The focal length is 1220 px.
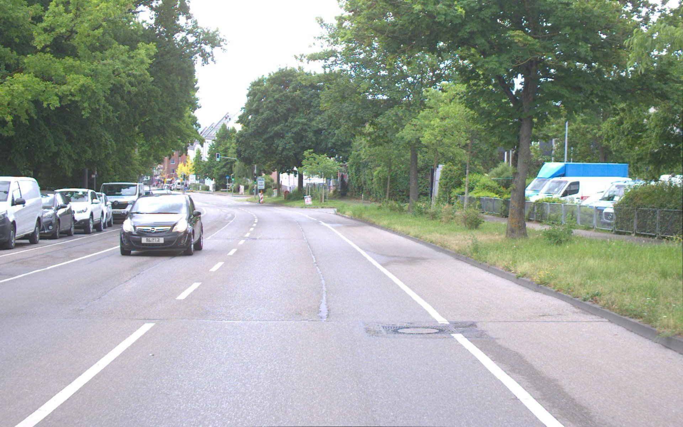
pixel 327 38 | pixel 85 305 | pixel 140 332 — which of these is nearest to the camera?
pixel 140 332

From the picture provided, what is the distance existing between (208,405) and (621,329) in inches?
258

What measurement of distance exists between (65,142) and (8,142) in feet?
9.62

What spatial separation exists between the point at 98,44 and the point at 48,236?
19889 millimetres

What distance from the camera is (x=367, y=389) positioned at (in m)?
9.61

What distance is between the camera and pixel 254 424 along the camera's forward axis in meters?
8.04

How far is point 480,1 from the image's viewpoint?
89.6 feet

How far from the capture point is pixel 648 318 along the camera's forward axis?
13627mm

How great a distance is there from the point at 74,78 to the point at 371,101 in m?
14.7

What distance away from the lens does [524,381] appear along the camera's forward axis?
10093 millimetres

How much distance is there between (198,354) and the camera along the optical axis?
11.4 m

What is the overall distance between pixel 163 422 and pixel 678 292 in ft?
28.5

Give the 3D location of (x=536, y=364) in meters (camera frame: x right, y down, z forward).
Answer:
(1.80, 1.40, 11.13)

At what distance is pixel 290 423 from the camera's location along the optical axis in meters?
8.20

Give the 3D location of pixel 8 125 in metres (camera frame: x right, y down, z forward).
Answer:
(-13.75, -3.44, 50.62)

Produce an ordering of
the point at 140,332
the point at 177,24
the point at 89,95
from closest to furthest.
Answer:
1. the point at 140,332
2. the point at 89,95
3. the point at 177,24

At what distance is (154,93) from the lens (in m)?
63.9

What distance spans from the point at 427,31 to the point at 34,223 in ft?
39.1

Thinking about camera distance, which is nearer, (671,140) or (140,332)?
(140,332)

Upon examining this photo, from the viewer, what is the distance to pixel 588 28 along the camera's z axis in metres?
27.2

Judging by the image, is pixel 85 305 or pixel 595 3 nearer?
pixel 85 305

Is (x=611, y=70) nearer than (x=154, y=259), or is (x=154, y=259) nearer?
(x=154, y=259)

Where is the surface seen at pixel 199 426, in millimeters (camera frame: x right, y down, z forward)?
(-915, 1411, 7983)
